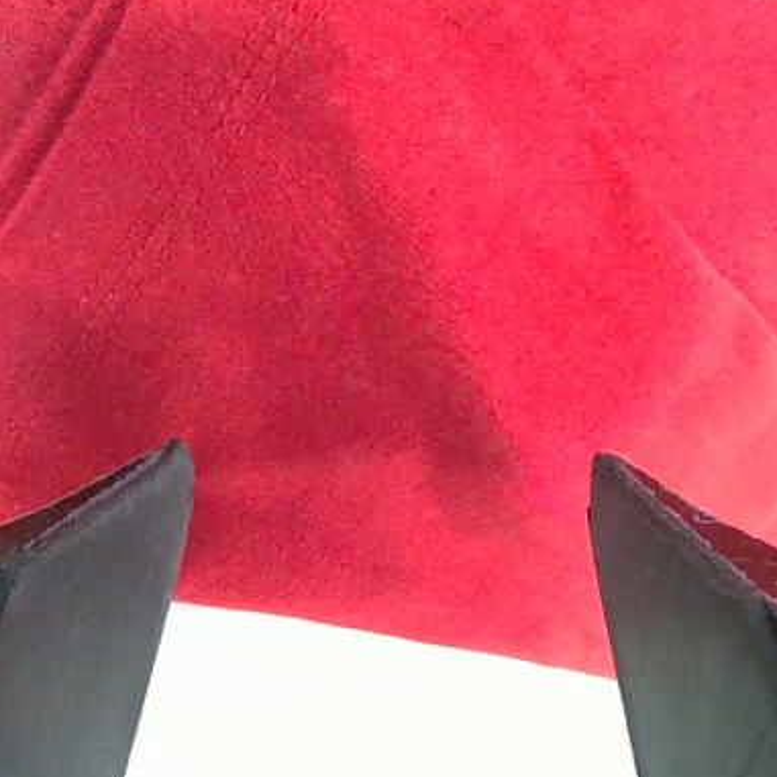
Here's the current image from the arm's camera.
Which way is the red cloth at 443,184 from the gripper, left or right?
right

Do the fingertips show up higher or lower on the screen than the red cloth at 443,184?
lower

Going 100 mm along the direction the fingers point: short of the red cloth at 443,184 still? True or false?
false

